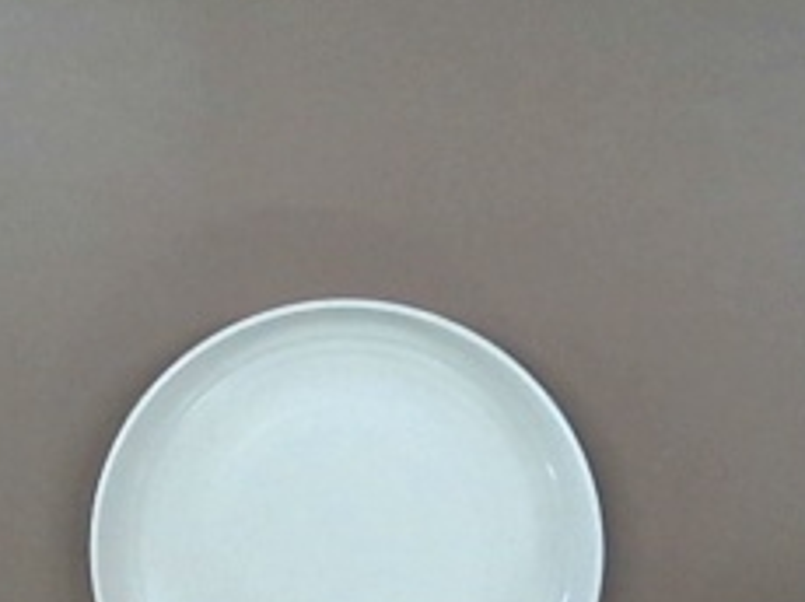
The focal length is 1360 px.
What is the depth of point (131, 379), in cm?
53.9
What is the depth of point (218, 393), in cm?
52.9
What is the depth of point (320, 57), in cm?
51.7
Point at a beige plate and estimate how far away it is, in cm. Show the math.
Pixel: (344, 547)
Endpoints: (89, 553), (607, 553)
Apparent size = 607 - 89 = 518 px
True size ≈ 20.2 cm
Distance from the camera = focal length · true size / apparent size = 1360 · 20.2 / 518 = 53.0 cm
